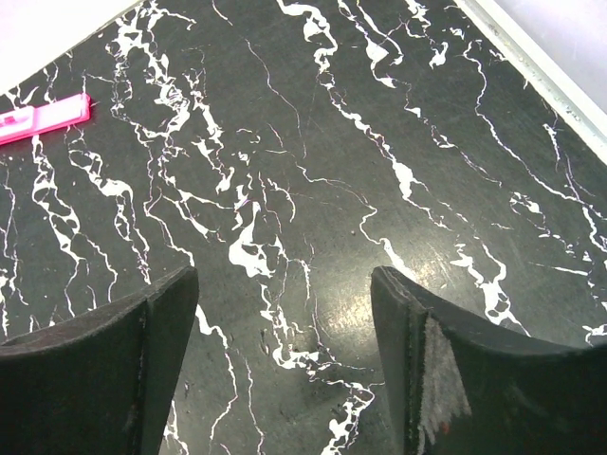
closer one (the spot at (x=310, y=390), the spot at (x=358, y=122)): the spot at (x=310, y=390)
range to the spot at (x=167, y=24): 0.352 metres
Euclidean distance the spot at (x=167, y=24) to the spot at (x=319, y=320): 0.311 metres
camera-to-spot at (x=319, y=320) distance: 0.251 metres
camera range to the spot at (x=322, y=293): 0.255 metres
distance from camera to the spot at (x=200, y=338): 0.267 metres
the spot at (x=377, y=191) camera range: 0.265 metres
